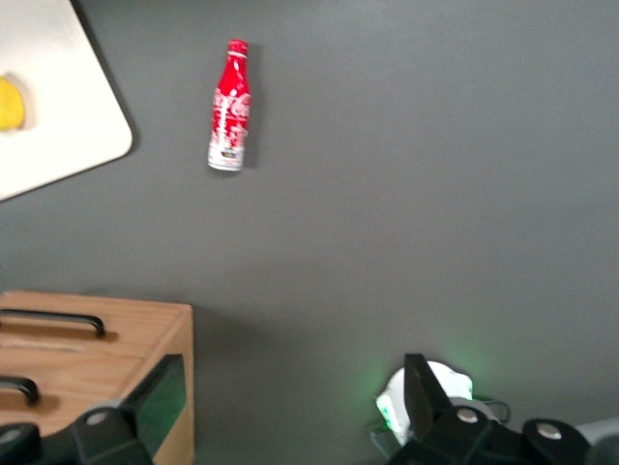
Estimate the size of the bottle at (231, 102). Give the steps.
Real span ≈ 19.1 cm
Opposite edges: (225, 169), (237, 38)
Span in the image = √((237 - 225)² + (169 - 38)²) = 132 px
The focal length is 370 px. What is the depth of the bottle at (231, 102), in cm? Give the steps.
Distance from the camera = focal length · real span / span in the image = 370 · 19.1 / 132 = 53.5 cm
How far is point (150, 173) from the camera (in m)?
0.612
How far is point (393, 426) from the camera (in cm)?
68.7
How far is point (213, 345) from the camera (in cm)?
69.8
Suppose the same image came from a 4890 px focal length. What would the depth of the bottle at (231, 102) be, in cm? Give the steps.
Distance from the camera = focal length · real span / span in the image = 4890 · 19.1 / 132 = 707.6 cm
